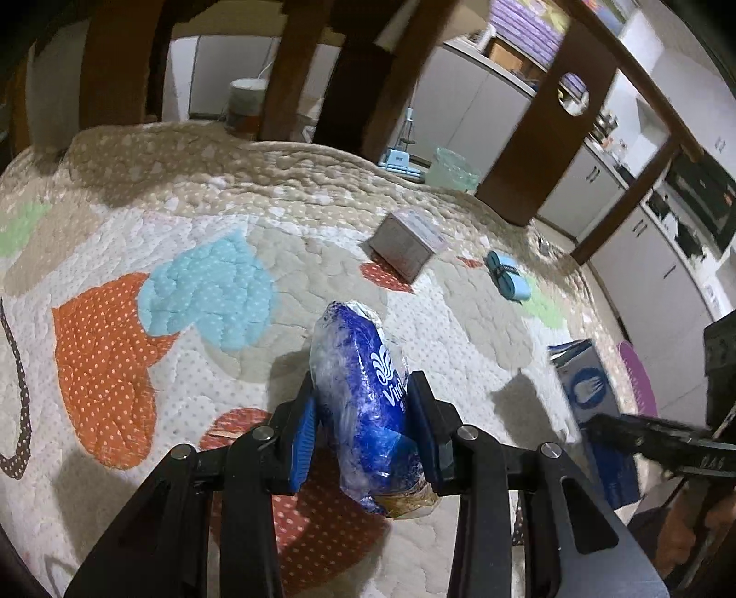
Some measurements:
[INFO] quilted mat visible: true
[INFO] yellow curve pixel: not in this picture
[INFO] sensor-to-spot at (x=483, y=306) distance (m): 0.233
